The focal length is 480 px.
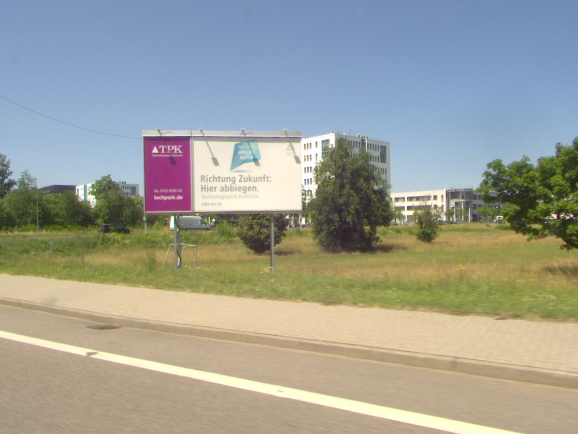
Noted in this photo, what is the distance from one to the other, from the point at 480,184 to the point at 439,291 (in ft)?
60.3

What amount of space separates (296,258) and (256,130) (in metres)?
26.2

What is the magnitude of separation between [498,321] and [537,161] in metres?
21.7

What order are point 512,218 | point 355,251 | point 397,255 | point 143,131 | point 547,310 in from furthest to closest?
point 355,251 > point 397,255 > point 512,218 > point 143,131 > point 547,310

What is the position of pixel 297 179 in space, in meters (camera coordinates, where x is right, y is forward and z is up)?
(0.44, 24.99, 1.86)

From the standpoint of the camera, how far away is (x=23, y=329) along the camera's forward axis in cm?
776

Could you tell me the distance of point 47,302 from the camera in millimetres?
9890

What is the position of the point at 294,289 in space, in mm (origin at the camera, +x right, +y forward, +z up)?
(112, 10276, -1499)

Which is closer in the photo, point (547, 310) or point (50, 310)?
point (547, 310)

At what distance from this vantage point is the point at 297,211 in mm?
25010

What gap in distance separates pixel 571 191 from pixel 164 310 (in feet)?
66.9

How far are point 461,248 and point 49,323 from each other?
6162 cm

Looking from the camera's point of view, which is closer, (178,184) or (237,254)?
(178,184)

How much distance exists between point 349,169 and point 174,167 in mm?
34007

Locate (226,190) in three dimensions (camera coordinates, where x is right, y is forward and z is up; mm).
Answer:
(-3190, 24601, 1320)

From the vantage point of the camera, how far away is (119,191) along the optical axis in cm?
6575

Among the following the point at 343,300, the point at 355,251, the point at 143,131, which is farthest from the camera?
the point at 355,251

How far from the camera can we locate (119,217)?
2572 inches

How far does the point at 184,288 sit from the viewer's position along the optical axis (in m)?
11.0

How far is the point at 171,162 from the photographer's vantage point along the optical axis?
79.7 ft

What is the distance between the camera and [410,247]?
6105 centimetres

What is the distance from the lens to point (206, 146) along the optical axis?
963 inches
